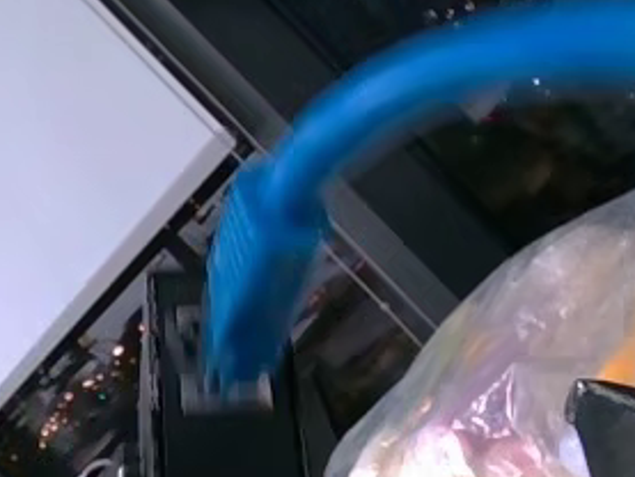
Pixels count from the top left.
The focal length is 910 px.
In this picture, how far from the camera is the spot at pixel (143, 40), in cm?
Estimated at 107.5cm.
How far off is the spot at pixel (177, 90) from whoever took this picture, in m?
The spot at pixel (177, 90) sits about 1.079m away.
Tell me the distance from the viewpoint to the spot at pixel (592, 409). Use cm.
10.0cm from the camera.
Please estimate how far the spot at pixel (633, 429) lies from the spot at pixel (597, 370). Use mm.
About 441mm, straight-line.
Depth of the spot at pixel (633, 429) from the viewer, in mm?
Roughly 92mm from the viewpoint.
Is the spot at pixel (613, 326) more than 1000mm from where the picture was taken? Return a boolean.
False
